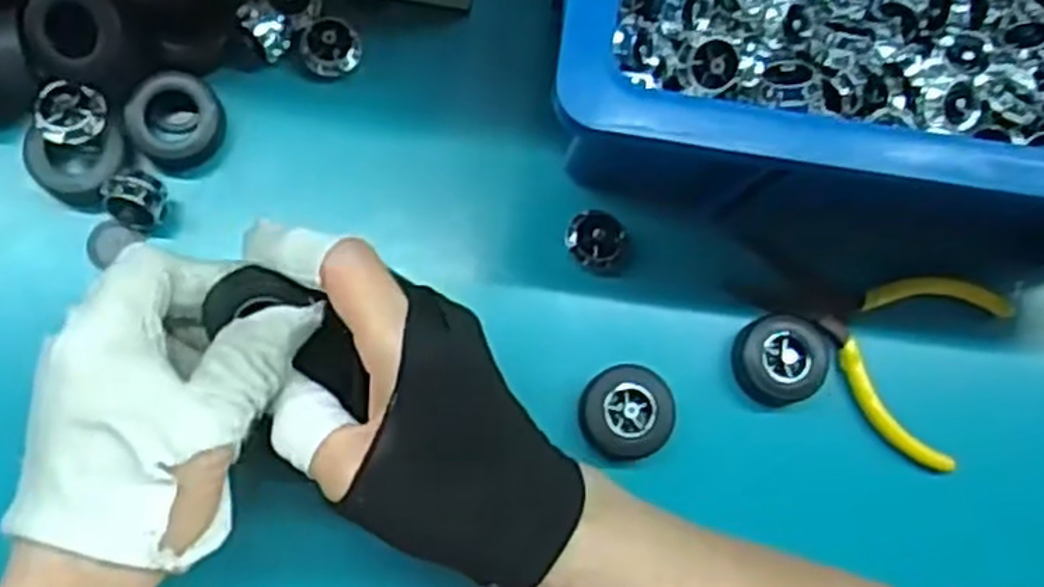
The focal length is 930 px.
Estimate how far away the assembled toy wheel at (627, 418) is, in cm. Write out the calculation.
Edges: (578, 412), (676, 412)
Actual size ≈ 4.0 cm
Apparent size = 676 - 578 = 98 px
Depth = focal length × actual size / apparent size = 930 × 4.0 / 98 = 38.0 cm
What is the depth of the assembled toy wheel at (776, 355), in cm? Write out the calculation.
Edges: (731, 360), (831, 360)
Actual size ≈ 4.2 cm
Apparent size = 831 - 731 = 100 px
Depth = focal length × actual size / apparent size = 930 × 4.2 / 100 = 39.1 cm
